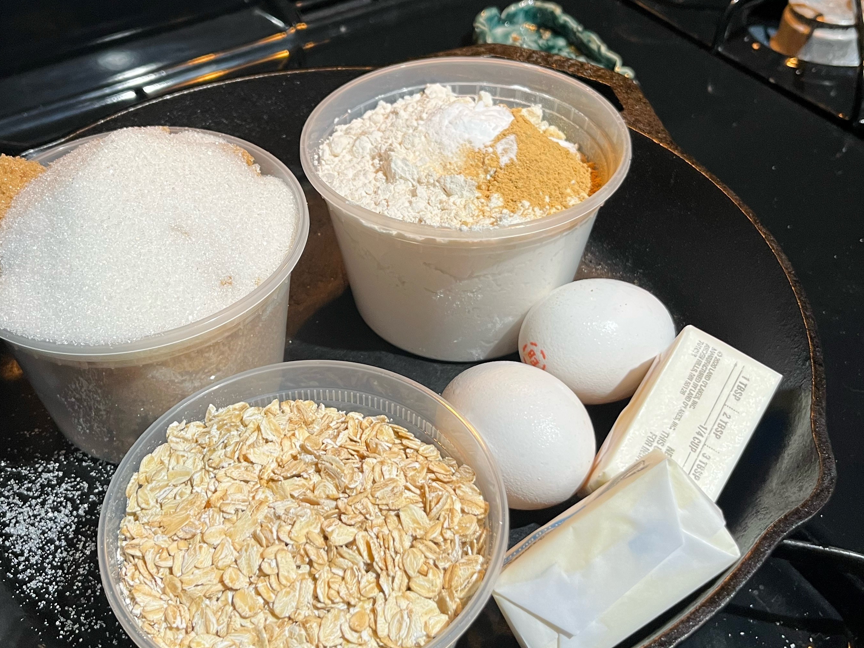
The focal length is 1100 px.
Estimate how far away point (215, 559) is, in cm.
32.3
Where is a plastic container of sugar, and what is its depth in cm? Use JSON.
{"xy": [155, 361], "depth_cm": 35.4}
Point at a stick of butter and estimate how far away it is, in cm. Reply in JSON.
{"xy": [612, 563], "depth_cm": 30.0}
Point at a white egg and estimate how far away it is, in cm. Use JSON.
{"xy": [528, 430], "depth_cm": 34.8}
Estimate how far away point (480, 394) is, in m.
0.361
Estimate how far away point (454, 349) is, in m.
0.414
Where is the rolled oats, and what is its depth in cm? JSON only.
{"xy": [297, 543], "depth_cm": 32.5}
